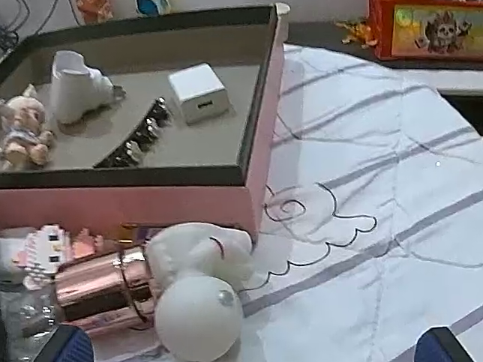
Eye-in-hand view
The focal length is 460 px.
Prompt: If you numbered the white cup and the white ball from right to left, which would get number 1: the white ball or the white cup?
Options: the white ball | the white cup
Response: the white ball

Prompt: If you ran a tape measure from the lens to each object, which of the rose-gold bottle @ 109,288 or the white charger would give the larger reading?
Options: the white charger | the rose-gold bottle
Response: the white charger

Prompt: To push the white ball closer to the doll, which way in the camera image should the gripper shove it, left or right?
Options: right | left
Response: left

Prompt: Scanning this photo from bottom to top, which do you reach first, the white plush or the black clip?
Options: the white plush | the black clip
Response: the white plush

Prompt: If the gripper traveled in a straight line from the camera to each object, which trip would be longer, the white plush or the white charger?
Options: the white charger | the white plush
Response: the white charger

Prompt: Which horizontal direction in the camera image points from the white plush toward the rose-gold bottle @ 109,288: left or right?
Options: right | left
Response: left

